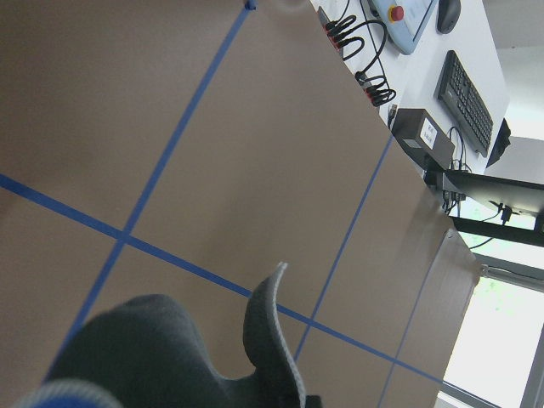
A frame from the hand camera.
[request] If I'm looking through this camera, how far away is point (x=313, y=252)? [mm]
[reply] Approximately 678 millimeters.
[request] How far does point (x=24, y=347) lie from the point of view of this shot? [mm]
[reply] Approximately 385 millimeters.
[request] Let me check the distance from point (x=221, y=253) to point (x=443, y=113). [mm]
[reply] Approximately 897 millimeters.
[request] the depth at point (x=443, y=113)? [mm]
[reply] Approximately 1148 millimeters.
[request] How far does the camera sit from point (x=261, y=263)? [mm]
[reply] Approximately 595 millimeters.
